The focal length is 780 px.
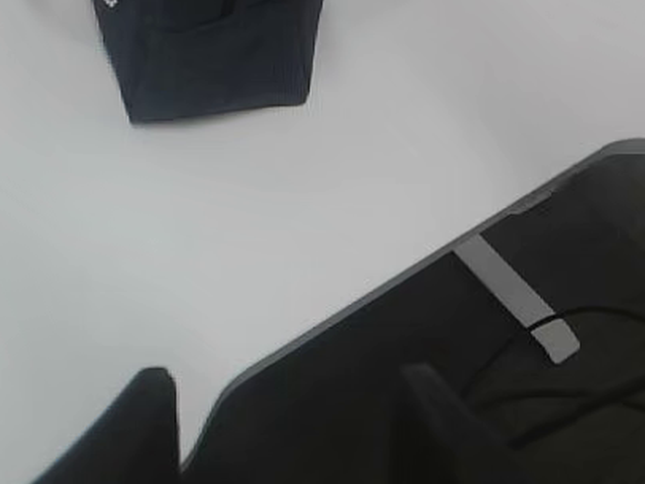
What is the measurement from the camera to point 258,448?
3.459 ft

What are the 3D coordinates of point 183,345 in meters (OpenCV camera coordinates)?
(-0.073, 0.054, 0.410)

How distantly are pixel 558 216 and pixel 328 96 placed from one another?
0.915 metres

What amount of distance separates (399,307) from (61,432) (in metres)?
0.857

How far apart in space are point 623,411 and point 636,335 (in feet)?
0.426

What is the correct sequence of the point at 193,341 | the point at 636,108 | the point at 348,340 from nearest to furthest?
the point at 193,341 < the point at 636,108 < the point at 348,340

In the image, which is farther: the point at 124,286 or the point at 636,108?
the point at 636,108

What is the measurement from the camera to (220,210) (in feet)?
1.503

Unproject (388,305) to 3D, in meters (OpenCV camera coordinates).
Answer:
(0.099, 0.096, 1.198)

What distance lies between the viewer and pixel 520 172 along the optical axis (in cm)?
50.6

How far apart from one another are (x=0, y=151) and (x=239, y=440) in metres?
0.685

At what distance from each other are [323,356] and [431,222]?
688 millimetres

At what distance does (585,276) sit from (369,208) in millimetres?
908

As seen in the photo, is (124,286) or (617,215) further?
(617,215)

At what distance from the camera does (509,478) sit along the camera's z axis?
89 millimetres

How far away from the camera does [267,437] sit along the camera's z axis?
3.490ft

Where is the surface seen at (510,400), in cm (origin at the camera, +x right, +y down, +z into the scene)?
(27.2, 23.0, 116.7)

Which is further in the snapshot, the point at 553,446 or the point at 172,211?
the point at 553,446

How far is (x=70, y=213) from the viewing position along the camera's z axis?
1.449 feet

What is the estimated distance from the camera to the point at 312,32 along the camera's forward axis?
0.486 meters

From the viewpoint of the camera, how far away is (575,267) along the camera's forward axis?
129.6 cm

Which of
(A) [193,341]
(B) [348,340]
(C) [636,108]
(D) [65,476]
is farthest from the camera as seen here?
(B) [348,340]

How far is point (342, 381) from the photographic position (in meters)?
1.122
